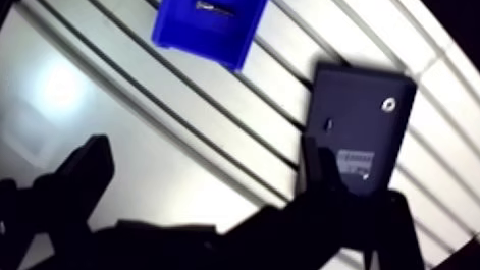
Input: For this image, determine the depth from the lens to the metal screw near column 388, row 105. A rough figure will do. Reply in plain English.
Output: The picture puts the metal screw near column 388, row 105 at a depth of 49 centimeters.
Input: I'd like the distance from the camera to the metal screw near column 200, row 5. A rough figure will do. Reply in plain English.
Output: From the lens, the metal screw near column 200, row 5 is about 43 centimeters away.
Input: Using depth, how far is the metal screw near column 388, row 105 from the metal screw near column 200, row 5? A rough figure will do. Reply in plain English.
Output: The vector from the metal screw near column 388, row 105 to the metal screw near column 200, row 5 has a length of 27 centimeters.
